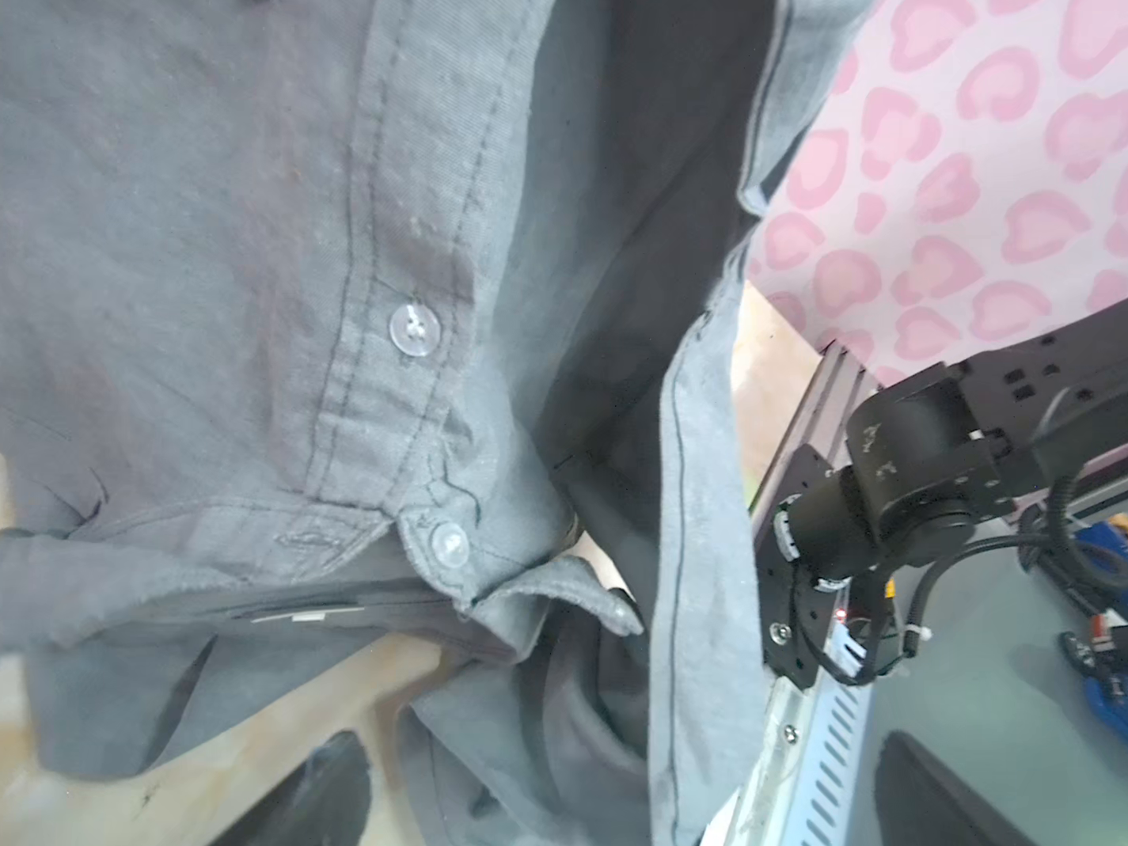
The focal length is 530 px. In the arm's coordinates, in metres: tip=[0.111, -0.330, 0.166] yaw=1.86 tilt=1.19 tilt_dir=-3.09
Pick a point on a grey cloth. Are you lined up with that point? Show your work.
Grey cloth: at (364, 225)
Where the gripper would land, going straight down: (402, 841)
Offset right in the image ~ -0.067 m
Offset up in the image ~ 0.085 m
Image right, in the arm's axes = (cos(yaw), sin(yaw)) = (cos(1.86), sin(1.86)) = (-0.285, 0.958)
Image up, in the arm's axes = (-sin(yaw), cos(yaw)) = (-0.958, -0.285)
Move = offset right * image right + offset up * image up = -0.067 * (-0.285, 0.958) + 0.085 * (-0.958, -0.285) = (-0.062, -0.088) m
Goal = tip + move = (0.111, -0.330) + (-0.062, -0.088) = (0.049, -0.418) m
Distance to move = sqrt((-0.062)**2 + (-0.088)**2) = 0.108 m
Lined up (within 0.02 m)? 0.108 >= 0.02, so no
